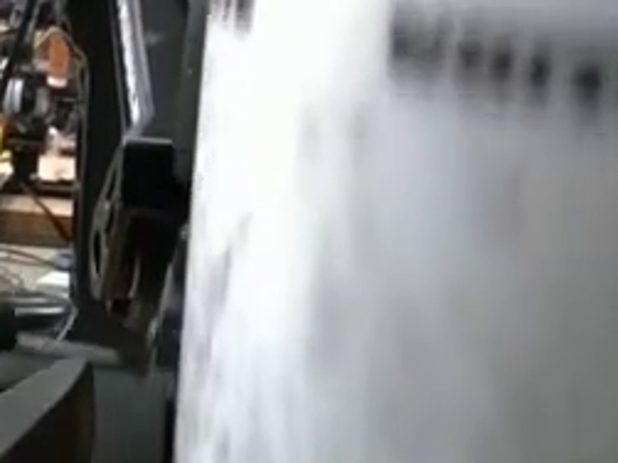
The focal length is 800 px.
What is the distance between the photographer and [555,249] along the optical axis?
0.05 metres

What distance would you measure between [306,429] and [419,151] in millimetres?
23

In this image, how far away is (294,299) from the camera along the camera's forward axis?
57 mm

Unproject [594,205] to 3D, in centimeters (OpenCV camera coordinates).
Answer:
(1.6, -0.1, 4.7)

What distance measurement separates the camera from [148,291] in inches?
10.82

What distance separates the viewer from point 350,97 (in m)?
0.05

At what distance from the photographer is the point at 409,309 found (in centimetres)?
5.3

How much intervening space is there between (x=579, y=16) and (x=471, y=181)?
1.1cm

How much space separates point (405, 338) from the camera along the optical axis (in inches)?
2.09

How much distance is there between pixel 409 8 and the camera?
1.91 inches

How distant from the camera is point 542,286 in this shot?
0.05 meters

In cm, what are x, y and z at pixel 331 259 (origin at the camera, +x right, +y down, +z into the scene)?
(0.1, 0.2, 5.5)

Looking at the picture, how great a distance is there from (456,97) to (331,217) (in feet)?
0.04

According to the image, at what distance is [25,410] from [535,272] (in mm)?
60

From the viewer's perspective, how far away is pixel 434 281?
51 millimetres

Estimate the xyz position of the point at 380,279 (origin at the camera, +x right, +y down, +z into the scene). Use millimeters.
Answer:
(5, 3, 53)
